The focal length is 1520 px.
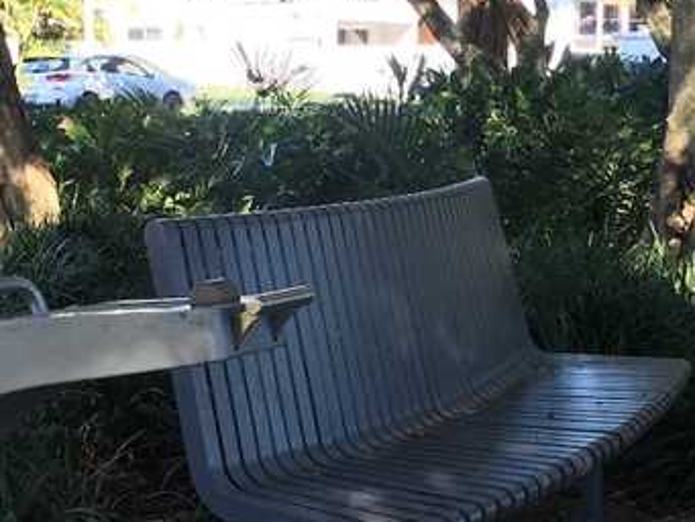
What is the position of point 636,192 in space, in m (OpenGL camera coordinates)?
(1.76, 0.42, -9.17)

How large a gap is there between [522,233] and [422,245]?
363cm

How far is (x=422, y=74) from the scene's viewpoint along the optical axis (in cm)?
1042

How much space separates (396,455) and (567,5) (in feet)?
253

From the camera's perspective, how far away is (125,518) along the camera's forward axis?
4437 mm

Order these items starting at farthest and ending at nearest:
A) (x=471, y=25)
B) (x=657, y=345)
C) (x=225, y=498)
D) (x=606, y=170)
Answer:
(x=471, y=25), (x=606, y=170), (x=657, y=345), (x=225, y=498)

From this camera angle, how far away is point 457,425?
170 inches

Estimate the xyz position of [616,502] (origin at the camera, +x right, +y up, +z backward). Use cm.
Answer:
(89, -80, -497)

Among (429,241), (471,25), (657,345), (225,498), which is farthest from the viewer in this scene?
(471,25)

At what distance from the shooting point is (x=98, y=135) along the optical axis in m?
8.39

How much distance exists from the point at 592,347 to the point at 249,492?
253 cm

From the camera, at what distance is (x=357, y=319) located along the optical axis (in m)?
4.18

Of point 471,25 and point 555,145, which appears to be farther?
point 471,25

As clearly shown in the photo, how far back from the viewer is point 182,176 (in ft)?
24.7

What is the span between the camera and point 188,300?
2.57 metres

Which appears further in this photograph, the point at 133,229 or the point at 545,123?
the point at 545,123

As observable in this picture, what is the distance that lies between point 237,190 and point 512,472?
373 centimetres

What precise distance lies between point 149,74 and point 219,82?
7.68m

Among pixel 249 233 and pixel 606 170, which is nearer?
pixel 249 233

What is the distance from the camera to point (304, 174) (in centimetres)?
743

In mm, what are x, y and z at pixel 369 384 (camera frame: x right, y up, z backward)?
(63, -335, -4157)

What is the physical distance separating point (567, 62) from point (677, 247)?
5.93 m

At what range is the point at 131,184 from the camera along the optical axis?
25.9ft
